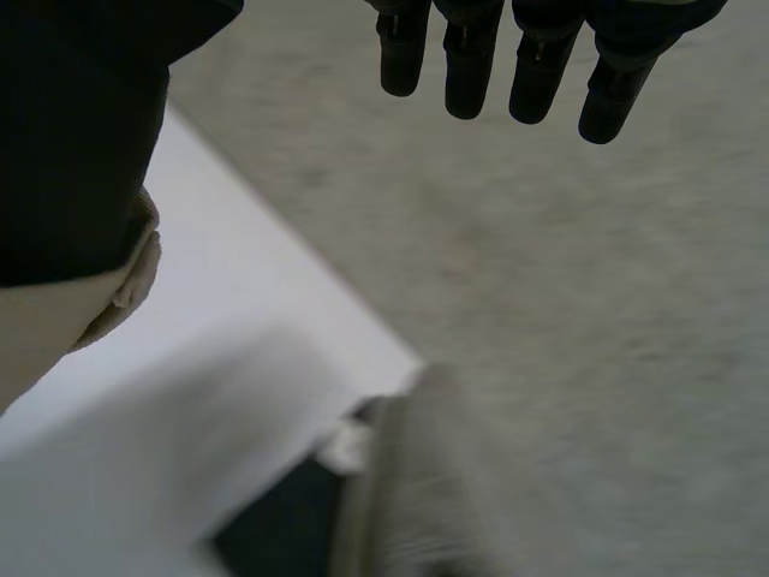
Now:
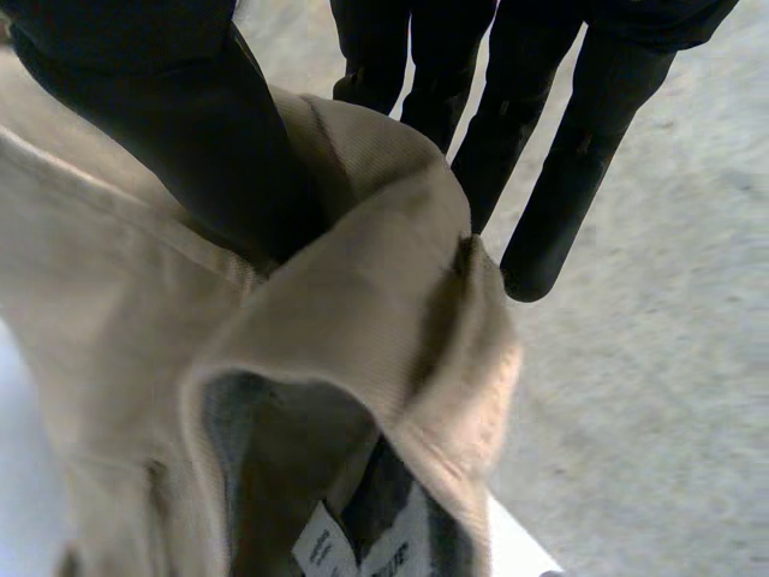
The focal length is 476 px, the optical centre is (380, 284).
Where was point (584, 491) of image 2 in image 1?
[476, 295]
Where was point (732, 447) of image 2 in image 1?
[648, 236]
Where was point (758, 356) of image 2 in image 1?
[700, 120]
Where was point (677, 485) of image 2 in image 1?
[581, 282]
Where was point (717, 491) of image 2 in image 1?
[623, 287]
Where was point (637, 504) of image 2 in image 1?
[534, 307]
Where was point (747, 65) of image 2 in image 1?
out of view
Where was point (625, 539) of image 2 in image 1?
[515, 347]
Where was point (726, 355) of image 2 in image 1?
[663, 120]
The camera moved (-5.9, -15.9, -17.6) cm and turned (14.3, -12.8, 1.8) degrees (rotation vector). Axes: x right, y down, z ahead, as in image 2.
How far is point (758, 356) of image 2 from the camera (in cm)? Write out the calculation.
In image 1: (700, 120)
Lens distortion: small
Corrected for the turn = (700, 120) rotated by (-14.3, 12.8, -1.8) degrees = (852, 213)
Shift in y = 213 − 356 = -143 px
Pixels from centre = 213 − 284 = -71 px
Depth = (focal length × move down − pixels from centre × move ahead) / shift = (476 × (-15.9) − (-71) × (-17.6)) / (-143) = (-7568.4 − 1249.6) / (-143) = -8818 / (-143) = 61.7 cm
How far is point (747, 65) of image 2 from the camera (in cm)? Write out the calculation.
In image 1: out of view, so can't triangulate
Depth ≈ 60.5 cm
